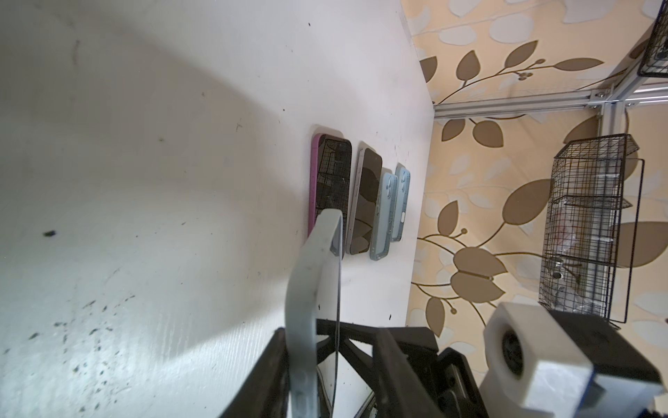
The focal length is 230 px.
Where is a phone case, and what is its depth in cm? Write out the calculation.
Pixel: (379, 228)
Endpoints: (378, 259), (390, 173)
Span in pixels = sqrt((390 - 378)^2 + (259 - 173)^2) = 87 px
Physical span: about 15.7 cm
Depth = focal length * physical span / span in pixels = 230 * 15.7 / 87 = 41.5 cm
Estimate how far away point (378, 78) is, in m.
0.362
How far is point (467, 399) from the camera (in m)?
0.151
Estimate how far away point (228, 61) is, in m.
0.158
